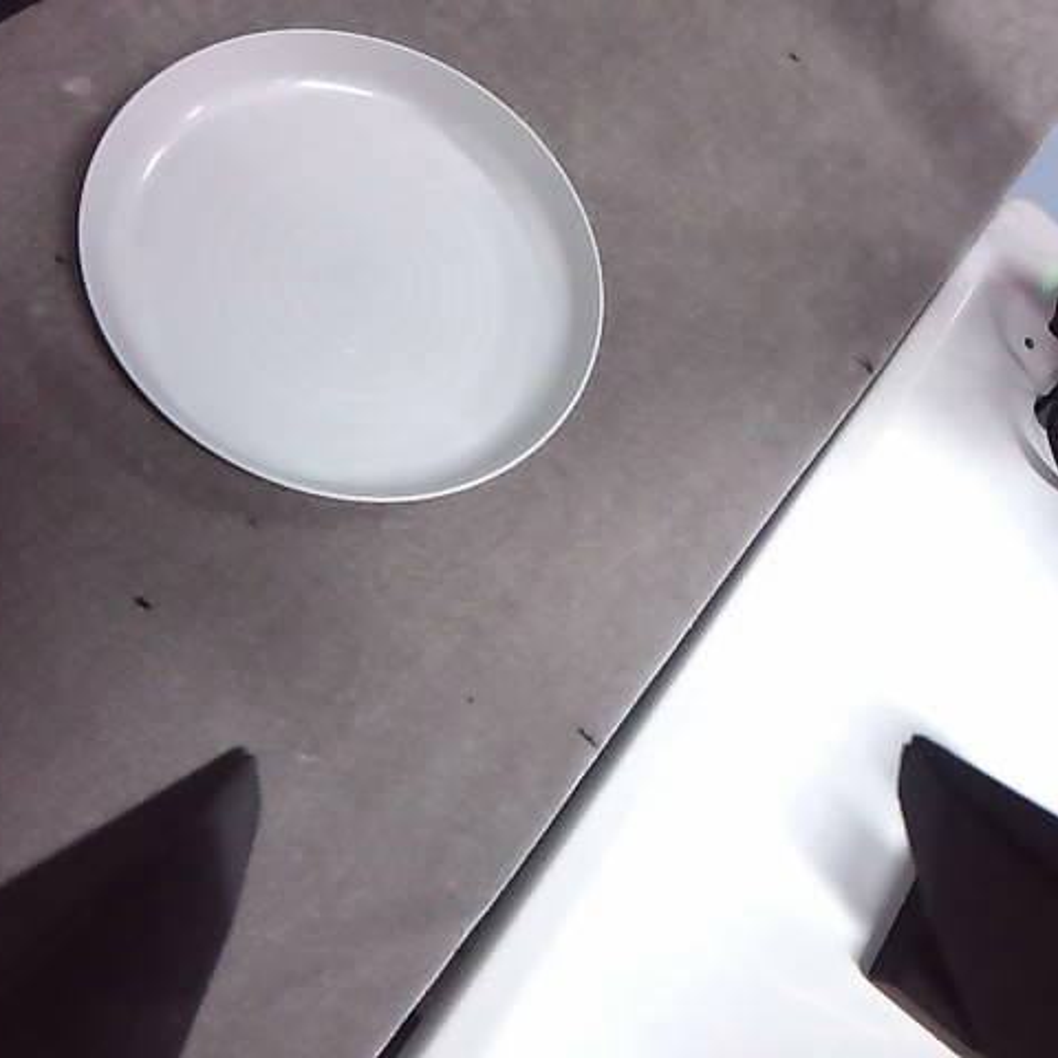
width of the white plate: 187 mm.
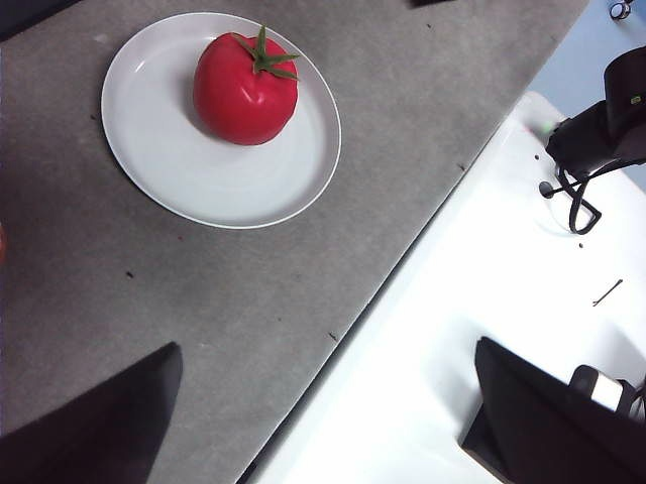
width of the tomato at column 245, row 90: 74 mm.
